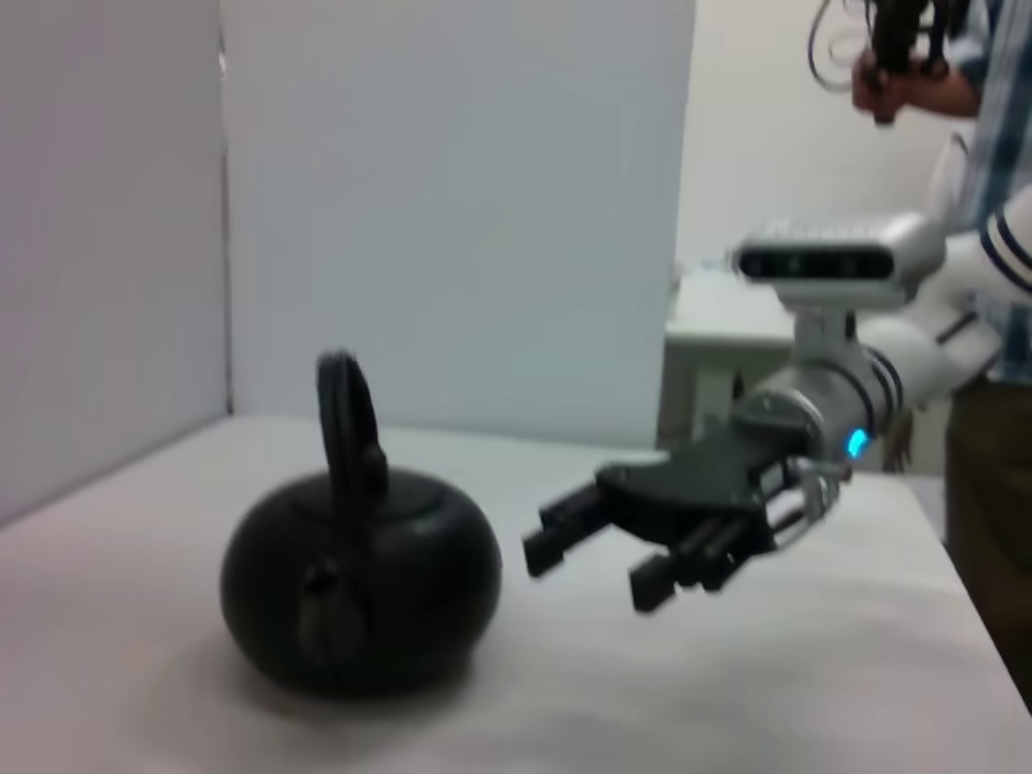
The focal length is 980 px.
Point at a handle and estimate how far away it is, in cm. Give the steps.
Location: (357, 460)
Edge pixels: (336, 353), (366, 512)
Size in the image = √((366 − 336)² + (512 − 353)²) = 162 px
Real size ≈ 7.4 cm
Distance = focal length × real size / size in the image = 980 × 7.4 / 162 = 44.8 cm
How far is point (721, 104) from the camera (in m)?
2.566
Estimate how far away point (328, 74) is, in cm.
83.3
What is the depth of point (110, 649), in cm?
49.9
